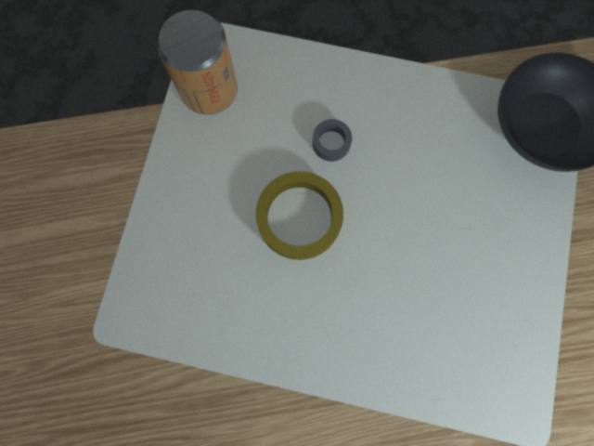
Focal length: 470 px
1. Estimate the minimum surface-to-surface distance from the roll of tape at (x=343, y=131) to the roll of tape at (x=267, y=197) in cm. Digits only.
3
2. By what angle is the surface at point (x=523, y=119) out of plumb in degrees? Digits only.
90
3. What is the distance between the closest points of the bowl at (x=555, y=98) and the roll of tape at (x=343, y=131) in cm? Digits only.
17
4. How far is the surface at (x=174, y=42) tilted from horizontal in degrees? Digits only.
0
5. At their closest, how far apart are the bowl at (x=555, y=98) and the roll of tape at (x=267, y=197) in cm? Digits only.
20
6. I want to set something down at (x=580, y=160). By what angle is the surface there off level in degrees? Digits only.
44
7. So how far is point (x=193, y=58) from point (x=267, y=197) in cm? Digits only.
17
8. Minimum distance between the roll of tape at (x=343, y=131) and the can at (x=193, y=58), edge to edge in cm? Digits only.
11
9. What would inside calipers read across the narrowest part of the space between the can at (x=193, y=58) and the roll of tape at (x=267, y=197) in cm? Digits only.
12
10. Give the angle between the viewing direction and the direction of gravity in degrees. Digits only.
13
